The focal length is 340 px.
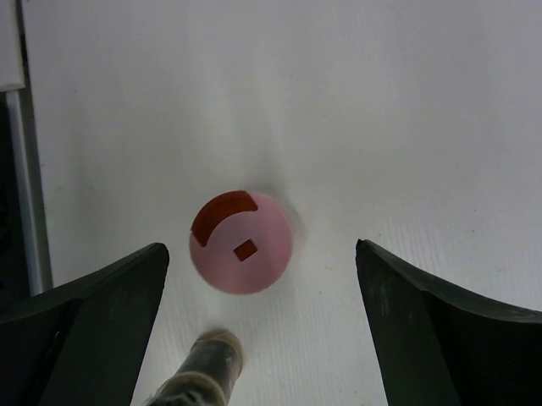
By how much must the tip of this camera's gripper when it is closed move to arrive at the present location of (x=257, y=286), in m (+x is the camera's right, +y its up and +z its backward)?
(-0.001, -0.017, -0.001)

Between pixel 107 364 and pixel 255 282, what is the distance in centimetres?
6.8

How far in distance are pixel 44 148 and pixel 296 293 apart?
0.768 feet

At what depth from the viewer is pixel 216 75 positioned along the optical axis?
26.5cm

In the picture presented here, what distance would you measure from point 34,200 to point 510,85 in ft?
1.246

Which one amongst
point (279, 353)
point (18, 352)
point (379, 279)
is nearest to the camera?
point (18, 352)

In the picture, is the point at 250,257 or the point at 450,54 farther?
the point at 450,54

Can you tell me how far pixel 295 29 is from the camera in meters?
0.263

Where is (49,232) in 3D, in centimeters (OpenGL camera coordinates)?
(-17.9, -2.1, -26.5)

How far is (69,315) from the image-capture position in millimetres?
79

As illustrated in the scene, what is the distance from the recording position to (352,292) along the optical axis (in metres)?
0.249

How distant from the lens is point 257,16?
0.870 ft

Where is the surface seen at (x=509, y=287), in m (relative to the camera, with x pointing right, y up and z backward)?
(0.173, -0.060, -0.242)

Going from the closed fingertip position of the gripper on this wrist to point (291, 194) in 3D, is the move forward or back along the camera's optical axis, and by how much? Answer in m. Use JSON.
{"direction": "forward", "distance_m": 0.107}

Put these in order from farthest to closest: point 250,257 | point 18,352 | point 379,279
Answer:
point 250,257
point 379,279
point 18,352

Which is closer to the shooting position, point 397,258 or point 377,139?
point 397,258

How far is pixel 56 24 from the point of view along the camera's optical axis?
0.903 ft

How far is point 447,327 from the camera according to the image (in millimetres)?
71

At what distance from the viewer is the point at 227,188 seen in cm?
25.9

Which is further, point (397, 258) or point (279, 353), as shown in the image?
point (279, 353)

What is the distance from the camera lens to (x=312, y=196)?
0.255m

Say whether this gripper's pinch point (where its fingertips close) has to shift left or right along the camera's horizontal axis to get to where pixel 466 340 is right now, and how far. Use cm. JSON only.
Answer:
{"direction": "right", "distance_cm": 4.3}

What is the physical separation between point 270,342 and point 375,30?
25.3 cm

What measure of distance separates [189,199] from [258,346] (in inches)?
4.88

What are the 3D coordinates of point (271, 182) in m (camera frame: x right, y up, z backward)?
(-0.001, 0.018, -0.257)

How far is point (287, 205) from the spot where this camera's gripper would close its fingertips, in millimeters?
109

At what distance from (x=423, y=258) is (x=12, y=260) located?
0.313 m
